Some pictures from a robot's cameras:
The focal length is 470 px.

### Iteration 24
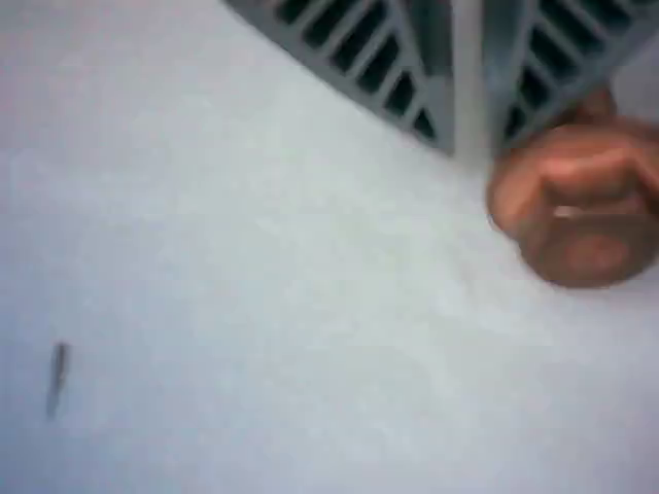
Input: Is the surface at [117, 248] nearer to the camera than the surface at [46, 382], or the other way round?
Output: The surface at [117, 248].

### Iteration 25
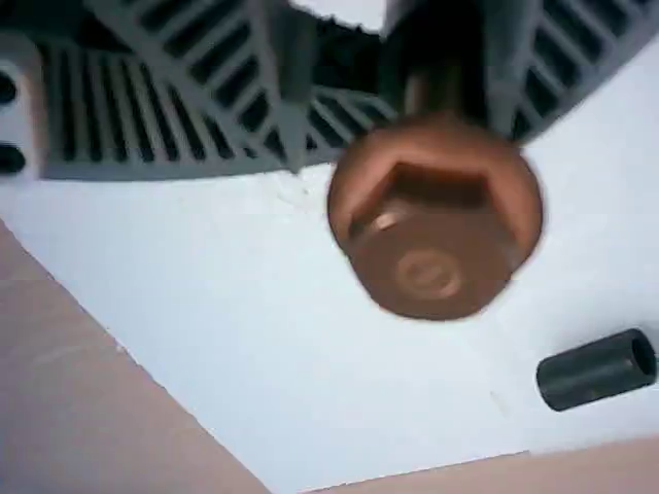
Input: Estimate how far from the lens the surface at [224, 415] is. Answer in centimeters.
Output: 21.3 centimetres.
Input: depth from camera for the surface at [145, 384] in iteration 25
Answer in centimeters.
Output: 20.9 centimetres.
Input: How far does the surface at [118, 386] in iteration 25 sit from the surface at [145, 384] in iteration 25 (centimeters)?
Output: 1.1 centimetres.
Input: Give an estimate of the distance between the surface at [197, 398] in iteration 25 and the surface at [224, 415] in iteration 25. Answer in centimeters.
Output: 1.4 centimetres.
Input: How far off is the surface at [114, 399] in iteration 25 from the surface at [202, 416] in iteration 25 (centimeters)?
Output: 3.8 centimetres.
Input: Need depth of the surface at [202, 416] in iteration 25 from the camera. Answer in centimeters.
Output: 20.9 centimetres.
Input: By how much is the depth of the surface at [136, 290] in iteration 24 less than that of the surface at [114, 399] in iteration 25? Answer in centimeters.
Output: 6.5 centimetres.
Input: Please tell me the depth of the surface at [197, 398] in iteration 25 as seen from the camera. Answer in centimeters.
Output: 21.2 centimetres.
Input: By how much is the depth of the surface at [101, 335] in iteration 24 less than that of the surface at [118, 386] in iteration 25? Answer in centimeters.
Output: 6.1 centimetres.
